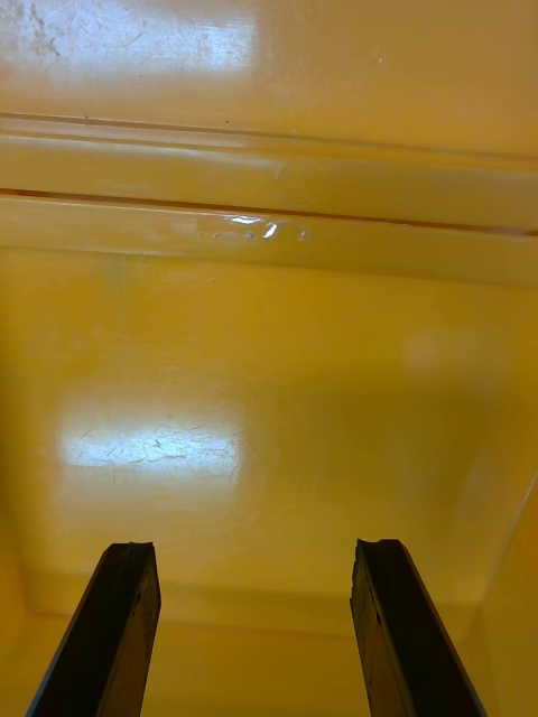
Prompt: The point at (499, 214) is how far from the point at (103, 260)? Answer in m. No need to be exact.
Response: around 0.16 m

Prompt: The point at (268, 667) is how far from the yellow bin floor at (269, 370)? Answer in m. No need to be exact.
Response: around 0.21 m

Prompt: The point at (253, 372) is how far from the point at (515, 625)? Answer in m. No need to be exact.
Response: around 0.22 m

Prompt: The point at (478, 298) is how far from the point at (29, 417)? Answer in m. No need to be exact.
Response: around 0.23 m

